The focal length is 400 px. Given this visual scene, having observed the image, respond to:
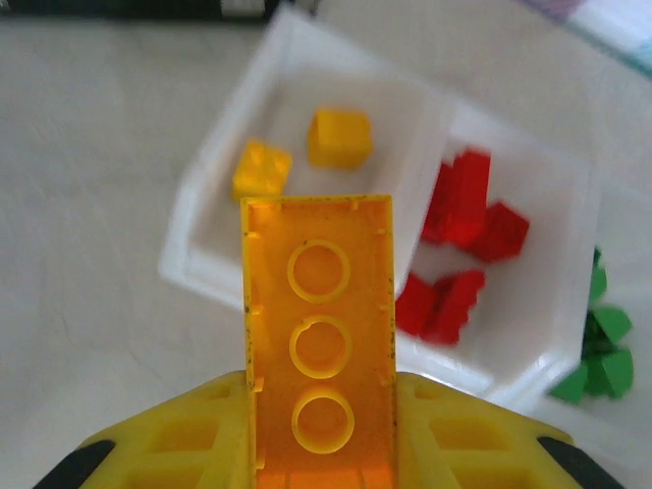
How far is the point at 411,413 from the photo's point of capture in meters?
0.070

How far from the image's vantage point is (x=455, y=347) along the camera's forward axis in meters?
0.302

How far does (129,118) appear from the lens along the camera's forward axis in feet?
0.952

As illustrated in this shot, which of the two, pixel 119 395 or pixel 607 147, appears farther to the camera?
pixel 607 147

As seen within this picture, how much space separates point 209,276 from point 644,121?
19.36 inches

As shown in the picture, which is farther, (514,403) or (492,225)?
(492,225)

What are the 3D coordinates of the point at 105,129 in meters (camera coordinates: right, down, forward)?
(-0.153, -0.083, 0.284)

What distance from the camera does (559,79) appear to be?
41.9 cm

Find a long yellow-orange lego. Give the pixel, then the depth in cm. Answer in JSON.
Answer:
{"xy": [319, 307], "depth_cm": 8.1}

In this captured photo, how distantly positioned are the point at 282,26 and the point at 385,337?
0.233 metres

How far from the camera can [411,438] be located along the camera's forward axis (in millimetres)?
62

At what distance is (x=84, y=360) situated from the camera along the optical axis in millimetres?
244

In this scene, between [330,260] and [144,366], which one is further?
[144,366]

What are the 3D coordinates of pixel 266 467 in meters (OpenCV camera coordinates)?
(-0.010, 0.042, 0.076)

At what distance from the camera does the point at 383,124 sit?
29.0cm

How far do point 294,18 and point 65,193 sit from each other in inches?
7.48

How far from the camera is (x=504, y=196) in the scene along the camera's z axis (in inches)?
12.41

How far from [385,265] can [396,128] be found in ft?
0.711
